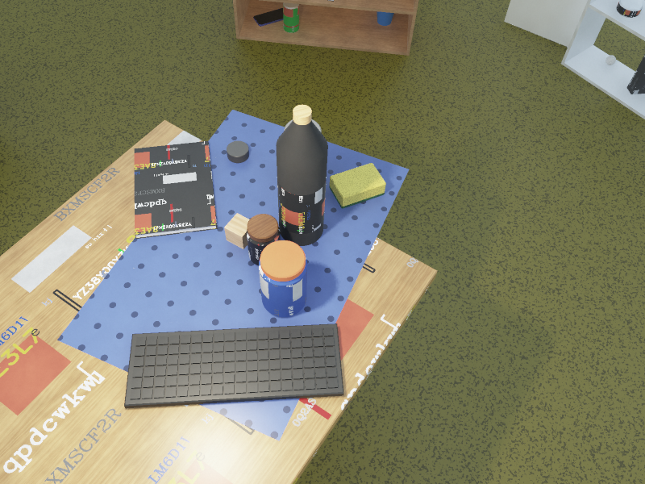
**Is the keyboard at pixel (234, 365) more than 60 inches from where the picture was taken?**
No.

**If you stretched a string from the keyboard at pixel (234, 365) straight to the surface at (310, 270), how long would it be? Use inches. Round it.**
9

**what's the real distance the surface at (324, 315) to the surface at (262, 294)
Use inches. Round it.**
5

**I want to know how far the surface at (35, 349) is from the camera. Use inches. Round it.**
42

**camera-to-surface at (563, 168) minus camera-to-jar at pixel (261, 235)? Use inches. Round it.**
45

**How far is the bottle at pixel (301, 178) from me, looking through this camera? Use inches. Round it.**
41

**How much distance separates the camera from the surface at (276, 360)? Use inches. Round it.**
42

